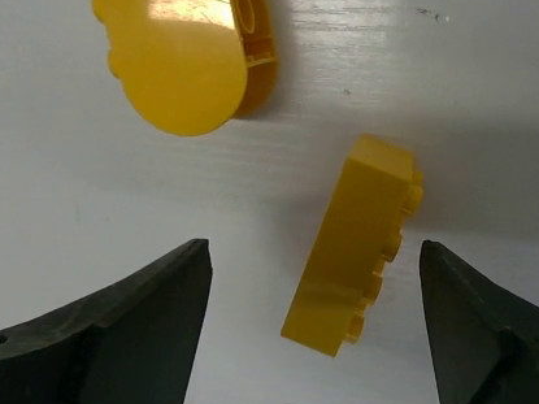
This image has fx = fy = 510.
Which would a vertical shutter slit moving right-to-left across the frame expose first, the long yellow brick @ 352,248 or the rounded yellow brick @ 178,13?
a. the long yellow brick b. the rounded yellow brick
Answer:
a.
If you spun the picture half a turn, which of the rounded yellow brick @ 178,13 or the long yellow brick @ 352,248 would sit lower in the frame?
a. the long yellow brick b. the rounded yellow brick
Answer:
b.
Rotate this image 180 degrees: would the rounded yellow brick @ 178,13 then appear higher than the long yellow brick @ 352,248?
a. no b. yes
Answer:
a.
Which way should the camera pan to bring the long yellow brick @ 352,248 to the centre of the view, left or right?
a. left b. right
Answer:
b.
